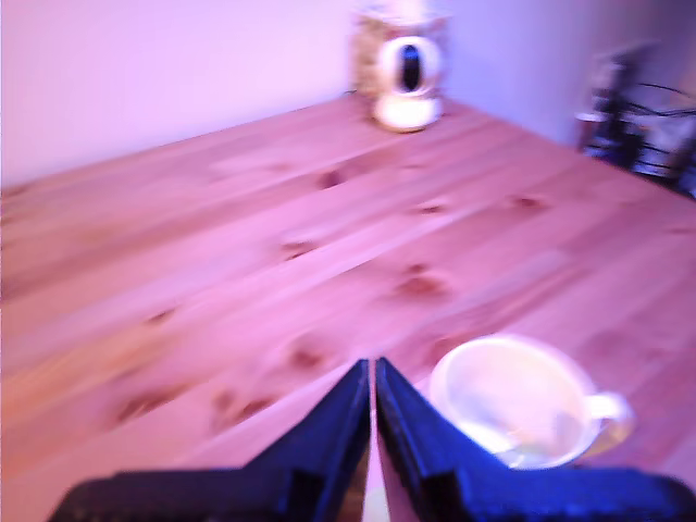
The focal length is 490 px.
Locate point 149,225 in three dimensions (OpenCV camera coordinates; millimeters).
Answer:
(-218, -43, 533)

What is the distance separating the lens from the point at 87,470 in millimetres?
323

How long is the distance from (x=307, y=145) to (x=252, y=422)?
42.9cm

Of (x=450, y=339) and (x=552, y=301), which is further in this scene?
(x=552, y=301)

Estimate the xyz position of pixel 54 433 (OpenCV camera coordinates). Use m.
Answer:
(-0.206, 0.117, 0.343)

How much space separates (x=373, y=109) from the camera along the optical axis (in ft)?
2.513

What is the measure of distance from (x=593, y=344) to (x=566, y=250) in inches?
4.81

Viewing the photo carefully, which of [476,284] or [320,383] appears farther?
[476,284]

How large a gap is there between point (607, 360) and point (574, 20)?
891 millimetres

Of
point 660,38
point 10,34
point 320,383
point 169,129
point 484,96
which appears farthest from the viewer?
point 660,38

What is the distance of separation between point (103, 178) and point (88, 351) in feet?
0.952

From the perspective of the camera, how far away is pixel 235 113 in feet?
2.354

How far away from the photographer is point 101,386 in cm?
37.3

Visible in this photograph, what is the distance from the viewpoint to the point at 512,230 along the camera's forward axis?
1.703ft

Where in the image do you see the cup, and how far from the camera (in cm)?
[520, 399], 31.1 cm

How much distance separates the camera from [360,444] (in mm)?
98

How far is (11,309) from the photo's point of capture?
437 millimetres

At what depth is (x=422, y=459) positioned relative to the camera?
0.257 feet
